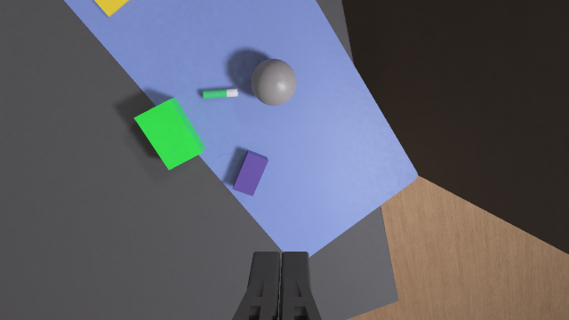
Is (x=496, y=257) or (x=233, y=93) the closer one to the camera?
(x=233, y=93)

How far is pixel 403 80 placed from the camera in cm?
89.7

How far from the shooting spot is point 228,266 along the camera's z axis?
0.46 meters

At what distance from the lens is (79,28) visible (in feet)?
1.13

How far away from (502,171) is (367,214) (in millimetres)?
374

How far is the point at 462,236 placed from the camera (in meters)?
1.71

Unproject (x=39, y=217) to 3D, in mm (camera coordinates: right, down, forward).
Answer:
(-327, 76, 392)

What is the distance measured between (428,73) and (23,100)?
2.698 feet

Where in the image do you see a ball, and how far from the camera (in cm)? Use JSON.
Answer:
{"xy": [273, 82], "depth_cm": 33.9}

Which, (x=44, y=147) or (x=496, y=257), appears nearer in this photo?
(x=44, y=147)

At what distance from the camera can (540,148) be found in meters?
0.53

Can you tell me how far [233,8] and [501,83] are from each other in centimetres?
52.4

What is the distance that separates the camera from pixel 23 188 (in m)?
0.38

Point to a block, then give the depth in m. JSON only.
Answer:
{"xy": [250, 172], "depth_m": 0.401}

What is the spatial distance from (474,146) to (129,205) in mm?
723

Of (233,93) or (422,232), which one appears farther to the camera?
(422,232)

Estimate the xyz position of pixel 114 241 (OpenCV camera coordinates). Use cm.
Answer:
(-24.1, 11.5, 41.7)

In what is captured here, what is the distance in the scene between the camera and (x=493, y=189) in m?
0.67

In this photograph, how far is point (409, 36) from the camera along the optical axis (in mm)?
800

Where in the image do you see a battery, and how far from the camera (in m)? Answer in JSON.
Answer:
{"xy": [220, 93], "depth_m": 0.377}
